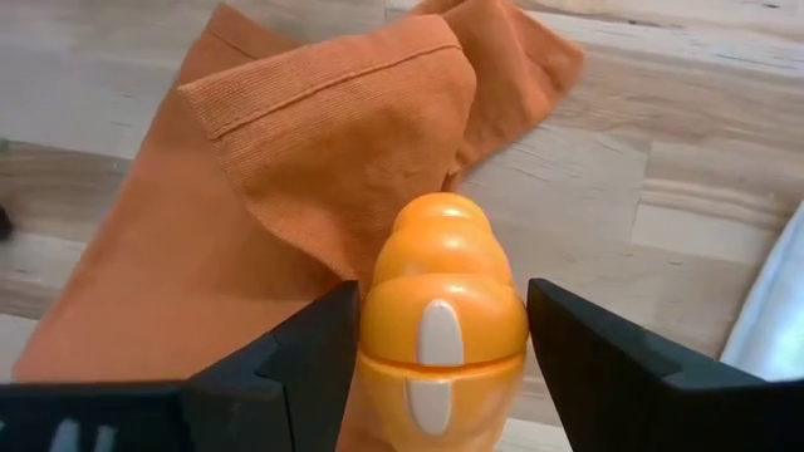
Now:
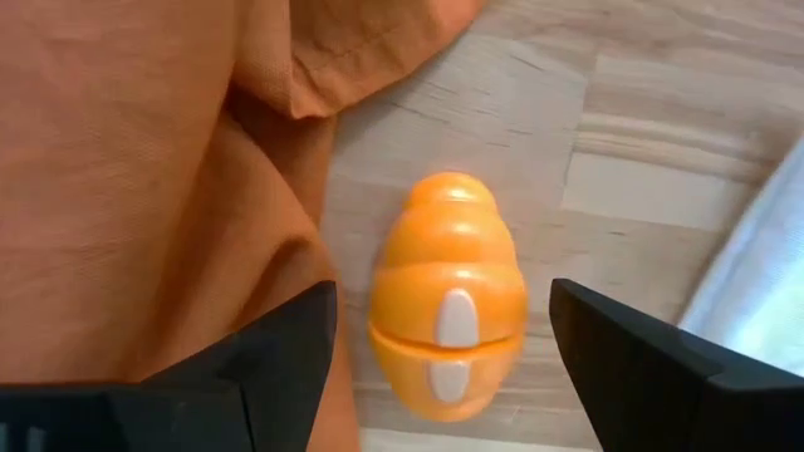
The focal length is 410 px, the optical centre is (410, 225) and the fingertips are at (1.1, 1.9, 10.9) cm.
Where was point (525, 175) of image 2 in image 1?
[605, 218]
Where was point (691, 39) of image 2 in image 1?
[718, 132]
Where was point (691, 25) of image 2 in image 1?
[716, 124]
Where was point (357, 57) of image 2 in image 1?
[480, 134]
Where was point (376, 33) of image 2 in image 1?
[492, 120]
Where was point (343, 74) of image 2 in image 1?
[471, 144]
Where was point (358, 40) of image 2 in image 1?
[482, 124]
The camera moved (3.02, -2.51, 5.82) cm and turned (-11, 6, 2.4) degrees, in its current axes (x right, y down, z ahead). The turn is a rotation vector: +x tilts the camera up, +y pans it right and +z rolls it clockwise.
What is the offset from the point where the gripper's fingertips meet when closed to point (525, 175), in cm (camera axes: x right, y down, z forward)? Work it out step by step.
Match in image 1: (605, 218)
Lens distortion: small
Corrected for the turn = (605, 218) rotated by (11, -6, -2.4) degrees = (556, 133)
Disparity in y = 133 - 175 = -42 px
Pixels from centre = 133 - 225 = -92 px
Depth = (focal length · move down - pixels from centre · move ahead) / disparity = (410 · (-2.51) - (-92) · 5.82) / (-42) = (-1029.1 - (-535.44)) / (-42) = -493.66 / (-42) = 11.8 cm
Right of the camera = (x - centre x) · depth / focal length = (525 - 410) · 11.8 / 410 = 3.3 cm
Down from the camera = (y - centre y) · depth / focal length = (175 - 225) · 11.8 / 410 = -1.4 cm
From the fingertips = (right, down, depth) - fingertips = (3.3, -1.4, 11.8) - (1.1, 1.9, 10.9) = (2.2, -3.3, 0.9) cm
Between the fingers? no
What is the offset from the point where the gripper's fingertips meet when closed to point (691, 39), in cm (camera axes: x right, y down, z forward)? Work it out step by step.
Match in image 1: (718, 132)
Lens distortion: small
Corrected for the turn = (718, 132) rotated by (11, -6, -2.4) degrees = (667, 42)
Disparity in x = 667 - 691 = -24 px
Pixels from centre = 667 - 410 = 257 px
Depth = (focal length · move right - pixels from centre · move ahead) / disparity = (410 · 3.02 - 257 · 5.82) / (-24) = (1238.2 - 1495.74) / (-24) = -257.54 / (-24) = 10.7 cm
Right of the camera = (x - centre x) · depth / focal length = (691 - 410) · 10.7 / 410 = 7.3 cm
Down from the camera = (y - centre y) · depth / focal length = (39 - 225) · 10.7 / 410 = -4.9 cm
From the fingertips = (right, down, depth) - fingertips = (7.3, -4.9, 10.7) - (1.1, 1.9, 10.9) = (6.2, -6.8, -0.2) cm
Between the fingers? no
